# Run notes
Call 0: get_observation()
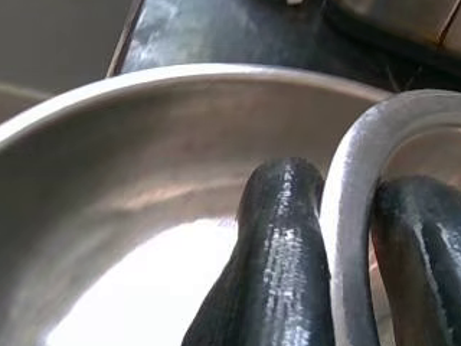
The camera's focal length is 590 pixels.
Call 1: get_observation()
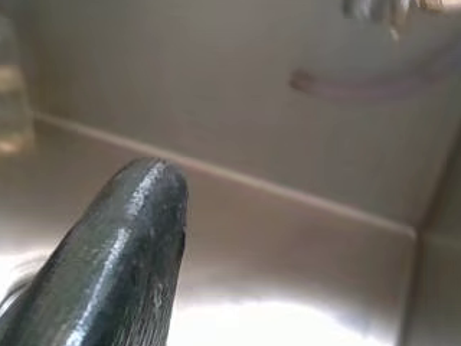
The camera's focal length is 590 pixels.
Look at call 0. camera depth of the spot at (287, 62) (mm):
231
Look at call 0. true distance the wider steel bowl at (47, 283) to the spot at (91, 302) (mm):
12
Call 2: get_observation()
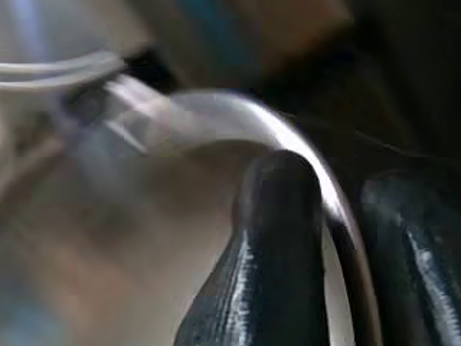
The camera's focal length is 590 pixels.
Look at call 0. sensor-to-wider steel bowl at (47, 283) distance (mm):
139
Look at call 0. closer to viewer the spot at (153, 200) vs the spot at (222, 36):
spot at (153, 200)
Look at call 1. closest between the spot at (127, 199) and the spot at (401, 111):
spot at (127, 199)
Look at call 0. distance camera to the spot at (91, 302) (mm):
143
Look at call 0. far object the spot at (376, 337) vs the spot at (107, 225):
spot at (107, 225)
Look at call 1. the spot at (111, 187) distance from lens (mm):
84
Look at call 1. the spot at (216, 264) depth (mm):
476
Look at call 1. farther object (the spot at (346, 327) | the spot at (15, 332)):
spot at (346, 327)
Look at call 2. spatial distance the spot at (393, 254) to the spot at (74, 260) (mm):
153
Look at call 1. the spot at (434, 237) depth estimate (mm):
420
